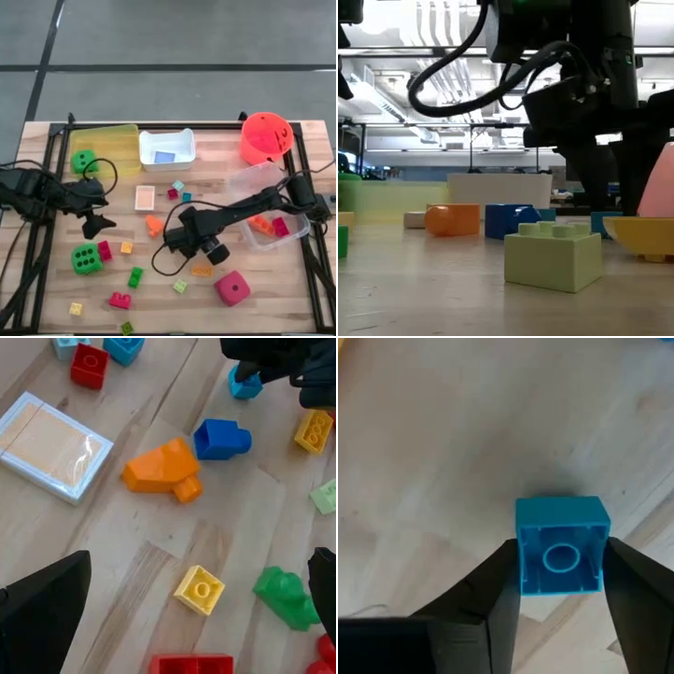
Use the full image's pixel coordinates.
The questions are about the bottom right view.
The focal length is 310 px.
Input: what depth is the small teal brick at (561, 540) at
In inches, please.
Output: 4 inches
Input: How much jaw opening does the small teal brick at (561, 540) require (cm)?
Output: 3 centimeters
